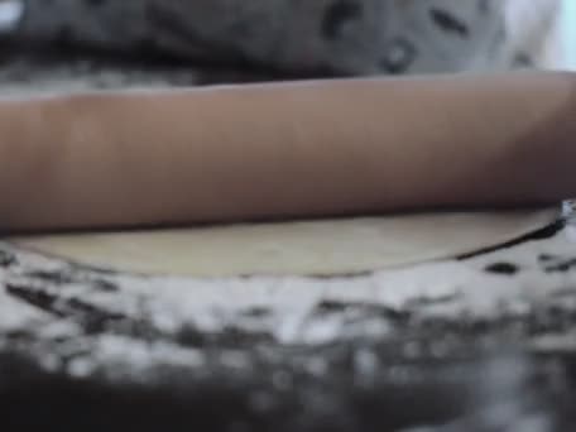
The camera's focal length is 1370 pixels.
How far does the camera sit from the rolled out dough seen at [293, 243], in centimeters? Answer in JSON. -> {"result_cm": 52.9}
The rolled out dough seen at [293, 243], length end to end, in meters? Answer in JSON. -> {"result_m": 0.210}
